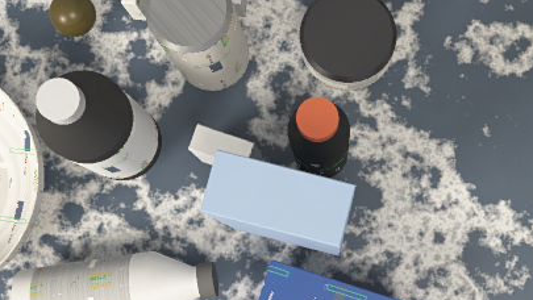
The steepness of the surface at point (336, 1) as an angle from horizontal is 0°.
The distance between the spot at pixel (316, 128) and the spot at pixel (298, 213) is 70 millimetres.
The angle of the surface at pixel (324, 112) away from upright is 90°.
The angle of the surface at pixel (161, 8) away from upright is 90°.
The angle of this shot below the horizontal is 79°.
